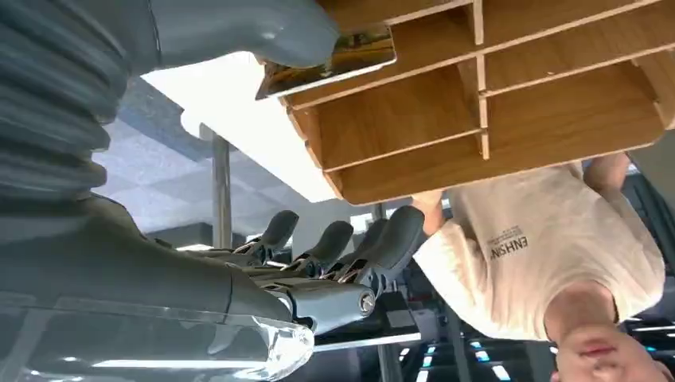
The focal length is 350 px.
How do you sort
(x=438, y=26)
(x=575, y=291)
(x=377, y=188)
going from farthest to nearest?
(x=575, y=291) > (x=377, y=188) > (x=438, y=26)

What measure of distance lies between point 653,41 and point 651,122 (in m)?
0.055

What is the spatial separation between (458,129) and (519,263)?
657 millimetres

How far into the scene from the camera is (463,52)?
17.3cm

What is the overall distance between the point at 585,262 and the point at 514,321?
19.2 centimetres

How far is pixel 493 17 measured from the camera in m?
0.172

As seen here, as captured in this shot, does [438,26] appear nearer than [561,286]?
Yes

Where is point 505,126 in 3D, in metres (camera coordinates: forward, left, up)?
(0.234, -0.114, 0.046)

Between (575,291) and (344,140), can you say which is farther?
(575,291)

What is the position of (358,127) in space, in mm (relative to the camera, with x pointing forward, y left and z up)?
(245, -14, 47)

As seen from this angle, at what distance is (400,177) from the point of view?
25.2cm

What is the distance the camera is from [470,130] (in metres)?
0.212

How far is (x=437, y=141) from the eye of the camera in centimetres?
22.0

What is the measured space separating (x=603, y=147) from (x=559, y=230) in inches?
24.82

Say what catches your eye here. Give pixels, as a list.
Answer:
- glossy brownish card (333,63)

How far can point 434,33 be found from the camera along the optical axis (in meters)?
0.182

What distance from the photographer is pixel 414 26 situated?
187 mm

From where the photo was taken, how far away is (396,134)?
9.12 inches
